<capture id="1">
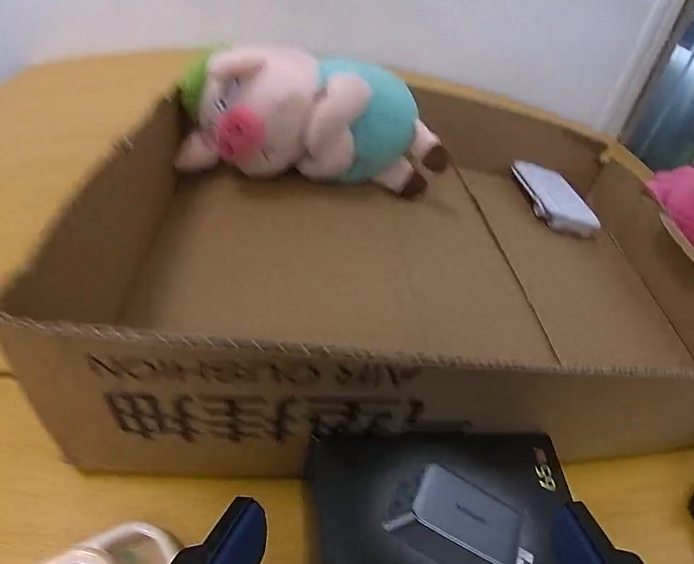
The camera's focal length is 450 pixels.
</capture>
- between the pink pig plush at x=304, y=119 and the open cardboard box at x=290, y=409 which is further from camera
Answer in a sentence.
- My answer is the pink pig plush.
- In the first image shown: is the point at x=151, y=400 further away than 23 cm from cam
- nope
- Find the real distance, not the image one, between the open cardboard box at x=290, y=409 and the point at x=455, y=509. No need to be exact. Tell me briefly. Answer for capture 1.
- Looks like 6 cm.
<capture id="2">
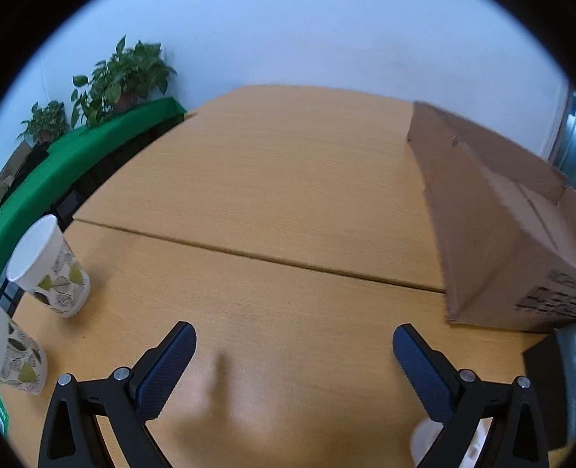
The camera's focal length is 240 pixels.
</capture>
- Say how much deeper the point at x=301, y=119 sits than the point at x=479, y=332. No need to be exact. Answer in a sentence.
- The point at x=301, y=119 is 28 cm farther back.
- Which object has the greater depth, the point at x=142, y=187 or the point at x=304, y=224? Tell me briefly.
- The point at x=142, y=187, I'd say.
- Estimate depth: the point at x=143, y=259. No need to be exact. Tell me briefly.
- About 16 cm from the camera.
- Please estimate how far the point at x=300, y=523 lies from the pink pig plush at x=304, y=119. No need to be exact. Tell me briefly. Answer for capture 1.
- Around 25 cm, point to point.
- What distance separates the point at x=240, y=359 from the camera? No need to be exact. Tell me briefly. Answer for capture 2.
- About 11 cm.
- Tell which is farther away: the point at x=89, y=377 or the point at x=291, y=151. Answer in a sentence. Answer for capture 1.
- The more distant is the point at x=291, y=151.
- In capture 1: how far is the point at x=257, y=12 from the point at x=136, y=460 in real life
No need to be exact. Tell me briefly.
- Somewhere around 84 cm.
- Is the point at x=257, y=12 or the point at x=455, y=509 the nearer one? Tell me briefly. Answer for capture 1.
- The point at x=455, y=509.
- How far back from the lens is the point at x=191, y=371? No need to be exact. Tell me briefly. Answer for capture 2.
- Looks like 11 cm.
